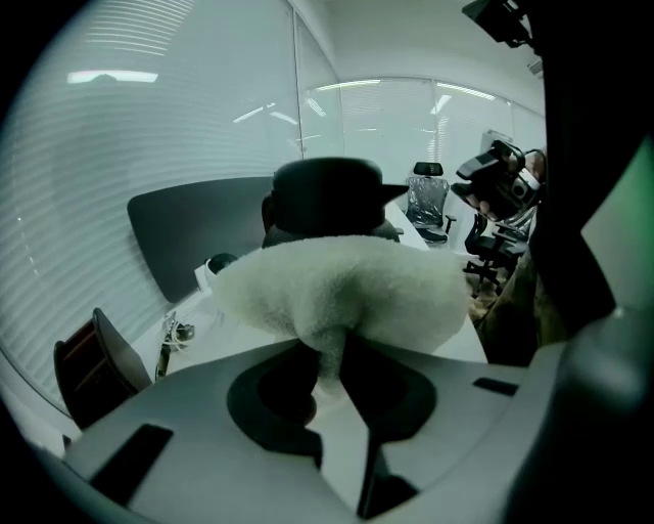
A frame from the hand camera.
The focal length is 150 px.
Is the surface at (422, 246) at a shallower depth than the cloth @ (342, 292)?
No

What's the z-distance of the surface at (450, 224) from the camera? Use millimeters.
1399 millimeters

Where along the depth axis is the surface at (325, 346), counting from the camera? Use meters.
0.085 meters

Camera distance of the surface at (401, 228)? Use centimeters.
64.8 centimeters

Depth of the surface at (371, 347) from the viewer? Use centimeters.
7.3 centimeters

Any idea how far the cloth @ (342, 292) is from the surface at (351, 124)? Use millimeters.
2236 millimeters

